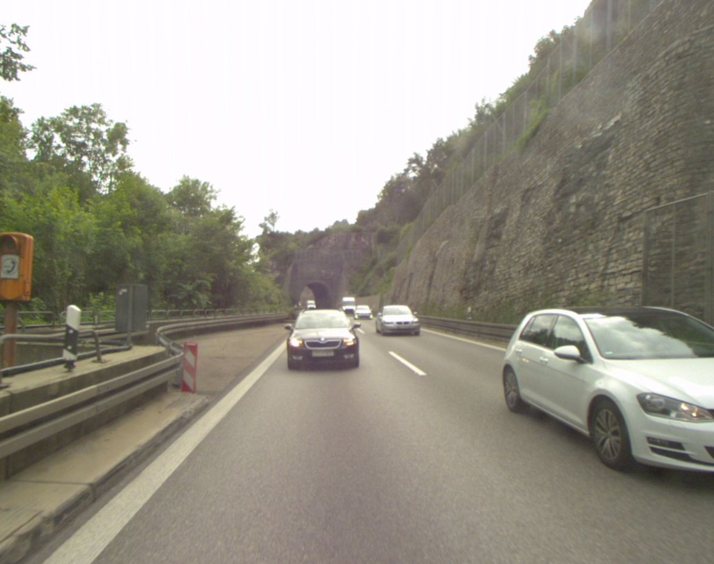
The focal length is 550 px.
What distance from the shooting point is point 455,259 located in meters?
36.1

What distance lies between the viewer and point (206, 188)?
6439cm

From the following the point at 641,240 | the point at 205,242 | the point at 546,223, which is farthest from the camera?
the point at 205,242

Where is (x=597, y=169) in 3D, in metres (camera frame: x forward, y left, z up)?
(19.79, -8.24, 3.81)

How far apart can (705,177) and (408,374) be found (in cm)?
880

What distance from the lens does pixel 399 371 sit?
13345mm

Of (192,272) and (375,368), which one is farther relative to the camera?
(192,272)

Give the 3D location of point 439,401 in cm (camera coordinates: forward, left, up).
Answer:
(931, -137, -204)

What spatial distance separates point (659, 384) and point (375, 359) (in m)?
10.5

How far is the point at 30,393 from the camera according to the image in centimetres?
488

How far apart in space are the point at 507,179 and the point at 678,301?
1911 centimetres

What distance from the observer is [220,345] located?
834 inches

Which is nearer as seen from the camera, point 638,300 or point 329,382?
point 329,382

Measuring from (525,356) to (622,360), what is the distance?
111 cm

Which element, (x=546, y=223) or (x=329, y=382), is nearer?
(x=329, y=382)

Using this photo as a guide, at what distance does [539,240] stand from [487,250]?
6.15m

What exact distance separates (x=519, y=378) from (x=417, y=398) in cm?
284

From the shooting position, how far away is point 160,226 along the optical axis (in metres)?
31.1

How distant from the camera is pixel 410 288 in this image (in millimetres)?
50769

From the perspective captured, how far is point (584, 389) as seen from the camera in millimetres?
6133

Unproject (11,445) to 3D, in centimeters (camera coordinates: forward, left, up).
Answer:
(383, 255, -120)

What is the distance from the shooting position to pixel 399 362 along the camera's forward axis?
1529 centimetres

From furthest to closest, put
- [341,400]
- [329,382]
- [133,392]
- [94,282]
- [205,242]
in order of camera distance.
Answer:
[205,242] → [94,282] → [329,382] → [341,400] → [133,392]
